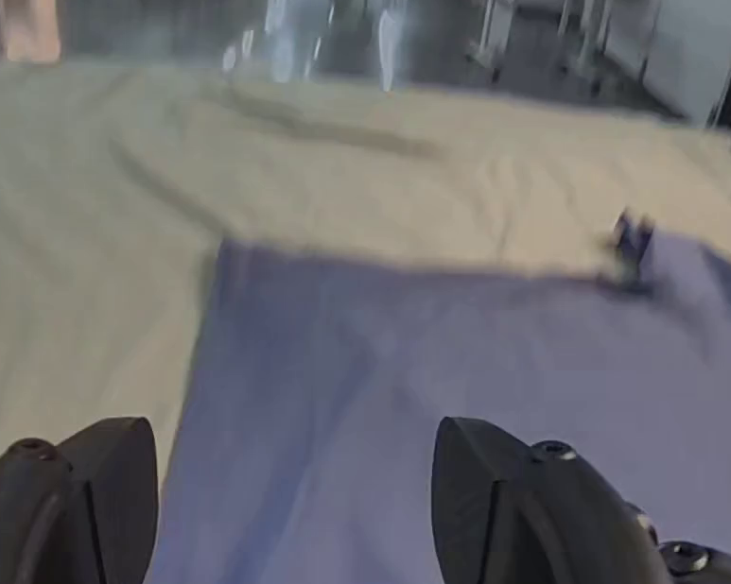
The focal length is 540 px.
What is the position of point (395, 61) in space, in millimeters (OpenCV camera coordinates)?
(204, -1377, 3037)

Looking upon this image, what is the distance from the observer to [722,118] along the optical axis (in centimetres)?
251.7

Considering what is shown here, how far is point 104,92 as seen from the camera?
80.4 cm

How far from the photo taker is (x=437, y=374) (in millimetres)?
427

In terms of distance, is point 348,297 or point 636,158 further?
point 636,158

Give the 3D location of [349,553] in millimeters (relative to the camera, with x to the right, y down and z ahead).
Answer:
(-6, 157, 302)

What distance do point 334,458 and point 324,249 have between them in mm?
241

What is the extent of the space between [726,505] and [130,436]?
1.425 feet

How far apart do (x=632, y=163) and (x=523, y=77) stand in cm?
259.6

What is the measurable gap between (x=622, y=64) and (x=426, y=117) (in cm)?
368.2

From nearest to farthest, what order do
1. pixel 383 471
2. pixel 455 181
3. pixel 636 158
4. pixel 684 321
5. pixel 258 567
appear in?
pixel 258 567
pixel 383 471
pixel 684 321
pixel 455 181
pixel 636 158

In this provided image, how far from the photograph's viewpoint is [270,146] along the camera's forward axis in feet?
2.315

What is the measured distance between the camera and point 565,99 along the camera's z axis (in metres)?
2.854

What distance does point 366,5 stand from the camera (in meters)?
4.392

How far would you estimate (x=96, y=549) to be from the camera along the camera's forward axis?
79 mm

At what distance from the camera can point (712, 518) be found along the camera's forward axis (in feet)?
1.108

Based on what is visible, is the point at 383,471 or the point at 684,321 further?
the point at 684,321

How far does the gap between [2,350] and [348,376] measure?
0.274 metres

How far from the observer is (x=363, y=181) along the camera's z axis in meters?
0.663

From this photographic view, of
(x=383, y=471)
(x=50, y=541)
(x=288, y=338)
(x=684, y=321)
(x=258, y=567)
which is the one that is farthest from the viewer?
(x=684, y=321)

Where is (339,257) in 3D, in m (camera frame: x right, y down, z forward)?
(-0.026, -0.033, 0.525)

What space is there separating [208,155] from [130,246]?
218 mm

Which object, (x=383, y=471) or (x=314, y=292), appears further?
(x=314, y=292)
